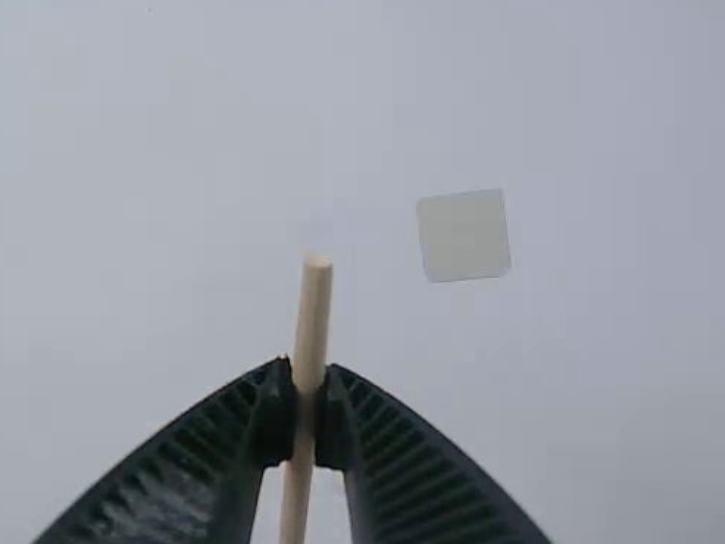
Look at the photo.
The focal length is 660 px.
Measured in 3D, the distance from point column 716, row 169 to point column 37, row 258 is 46.1 centimetres.
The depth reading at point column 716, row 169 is 41.1 centimetres.
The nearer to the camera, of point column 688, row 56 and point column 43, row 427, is point column 688, row 56.
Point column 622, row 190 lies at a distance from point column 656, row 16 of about 10.5 centimetres.
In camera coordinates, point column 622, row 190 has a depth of 42.5 centimetres.
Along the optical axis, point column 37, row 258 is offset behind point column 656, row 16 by 8.2 centimetres.
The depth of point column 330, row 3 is 43.3 centimetres.
